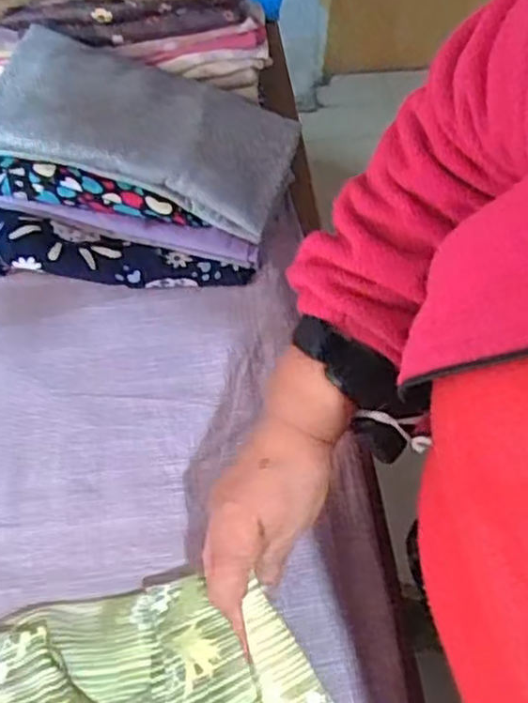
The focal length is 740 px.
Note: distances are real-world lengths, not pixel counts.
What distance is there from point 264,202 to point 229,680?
0.425 m

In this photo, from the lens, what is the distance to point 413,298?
1.407ft

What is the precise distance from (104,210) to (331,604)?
420mm

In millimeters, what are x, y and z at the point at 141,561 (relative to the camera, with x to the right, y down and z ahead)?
(-93, 159, 586)

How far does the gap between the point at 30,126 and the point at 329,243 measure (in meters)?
0.381

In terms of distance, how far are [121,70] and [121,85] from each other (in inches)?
1.12

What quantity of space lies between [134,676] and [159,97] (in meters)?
0.525

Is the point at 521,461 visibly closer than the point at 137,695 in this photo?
Yes

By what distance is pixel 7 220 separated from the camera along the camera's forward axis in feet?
2.487

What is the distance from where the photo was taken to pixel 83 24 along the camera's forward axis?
76.8 cm

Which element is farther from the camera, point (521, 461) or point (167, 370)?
point (167, 370)

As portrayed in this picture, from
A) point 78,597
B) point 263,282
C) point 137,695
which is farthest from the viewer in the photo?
point 263,282

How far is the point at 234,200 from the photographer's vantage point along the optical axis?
0.712 meters

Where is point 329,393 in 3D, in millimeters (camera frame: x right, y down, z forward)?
(40, 25, 457)

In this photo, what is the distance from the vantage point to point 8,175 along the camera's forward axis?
0.720 meters

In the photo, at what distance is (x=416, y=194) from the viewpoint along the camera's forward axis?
42.3 centimetres

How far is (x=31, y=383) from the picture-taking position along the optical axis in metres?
0.668

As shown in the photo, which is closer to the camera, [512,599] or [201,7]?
[512,599]

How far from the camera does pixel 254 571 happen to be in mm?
472

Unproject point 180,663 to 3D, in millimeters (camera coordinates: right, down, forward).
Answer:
(-55, 207, 521)

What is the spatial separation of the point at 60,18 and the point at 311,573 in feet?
2.009

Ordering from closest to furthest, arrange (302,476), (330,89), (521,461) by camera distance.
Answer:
(521,461)
(302,476)
(330,89)

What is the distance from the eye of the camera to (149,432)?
642 mm
